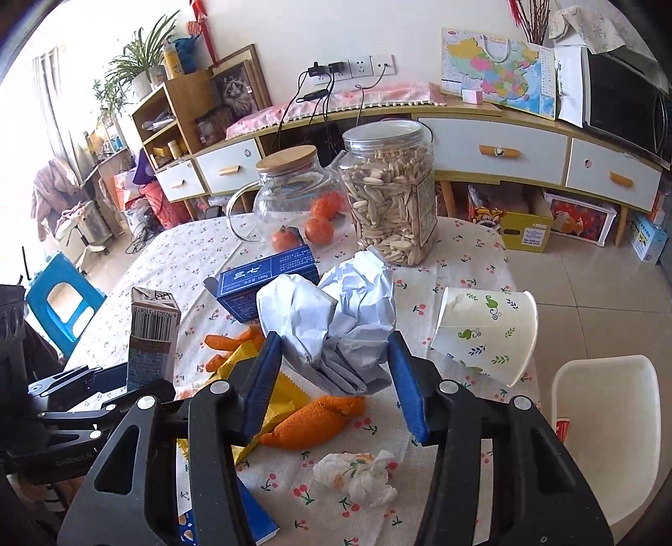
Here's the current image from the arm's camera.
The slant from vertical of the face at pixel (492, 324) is 68 degrees.
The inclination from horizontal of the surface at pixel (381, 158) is 89 degrees.
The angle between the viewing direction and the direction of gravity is 48 degrees.
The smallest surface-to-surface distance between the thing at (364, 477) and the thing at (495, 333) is 86 mm.
